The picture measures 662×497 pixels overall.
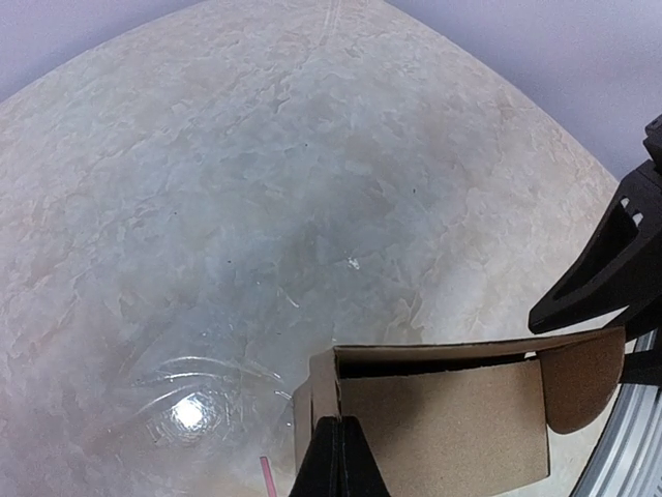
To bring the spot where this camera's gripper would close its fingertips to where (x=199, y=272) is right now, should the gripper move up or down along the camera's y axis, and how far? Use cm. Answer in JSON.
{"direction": "up", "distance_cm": 3.4}

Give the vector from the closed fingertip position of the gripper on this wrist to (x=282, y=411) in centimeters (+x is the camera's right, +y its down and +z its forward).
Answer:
(-3.3, 5.4, 12.4)

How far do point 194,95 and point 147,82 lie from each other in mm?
65

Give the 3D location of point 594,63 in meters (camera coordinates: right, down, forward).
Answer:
(0.381, -0.269, 0.386)

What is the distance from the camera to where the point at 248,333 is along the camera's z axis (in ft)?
0.781

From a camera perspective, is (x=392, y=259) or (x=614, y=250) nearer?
(x=614, y=250)

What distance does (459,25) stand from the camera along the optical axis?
51.0cm

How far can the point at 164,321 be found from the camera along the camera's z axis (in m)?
0.231

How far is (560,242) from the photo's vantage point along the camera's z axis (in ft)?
1.063

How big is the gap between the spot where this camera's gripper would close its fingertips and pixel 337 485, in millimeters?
28

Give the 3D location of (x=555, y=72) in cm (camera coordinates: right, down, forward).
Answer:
(34.4, -27.0, 44.3)

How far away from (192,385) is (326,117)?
0.266 meters

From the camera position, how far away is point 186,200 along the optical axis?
276mm

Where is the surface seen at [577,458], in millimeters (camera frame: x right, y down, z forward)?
(209, 177, 226)

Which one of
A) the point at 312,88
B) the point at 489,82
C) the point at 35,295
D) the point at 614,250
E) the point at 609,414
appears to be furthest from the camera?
the point at 489,82

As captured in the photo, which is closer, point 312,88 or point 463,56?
point 312,88

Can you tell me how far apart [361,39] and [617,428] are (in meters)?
0.532

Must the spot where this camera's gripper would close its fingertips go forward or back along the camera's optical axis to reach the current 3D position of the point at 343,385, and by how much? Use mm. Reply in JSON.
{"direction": "forward", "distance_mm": 36}

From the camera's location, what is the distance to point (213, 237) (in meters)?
0.266

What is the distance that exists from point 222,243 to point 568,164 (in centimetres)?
41.5

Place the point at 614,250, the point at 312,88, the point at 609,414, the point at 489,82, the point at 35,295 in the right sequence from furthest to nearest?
the point at 489,82 → the point at 312,88 → the point at 609,414 → the point at 35,295 → the point at 614,250

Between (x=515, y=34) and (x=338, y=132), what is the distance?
14.82 inches

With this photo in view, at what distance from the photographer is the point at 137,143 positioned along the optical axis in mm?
294

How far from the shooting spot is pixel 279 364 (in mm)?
232

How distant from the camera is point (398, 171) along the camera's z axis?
0.325 metres

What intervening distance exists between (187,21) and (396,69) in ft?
0.937
